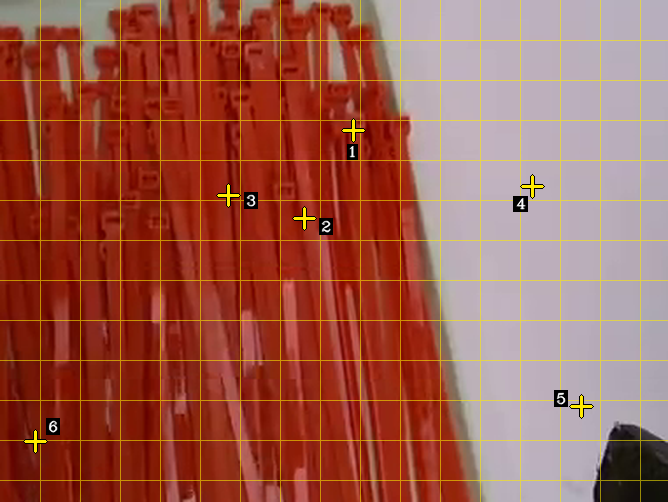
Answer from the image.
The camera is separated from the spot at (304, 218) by 28.7 cm.
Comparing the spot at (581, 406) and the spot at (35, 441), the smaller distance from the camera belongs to the spot at (35, 441).
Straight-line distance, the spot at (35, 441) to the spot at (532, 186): 23.8 cm.
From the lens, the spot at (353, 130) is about 29.7 cm away.
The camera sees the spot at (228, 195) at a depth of 28.4 cm.
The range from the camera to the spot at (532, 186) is 32.4 cm.
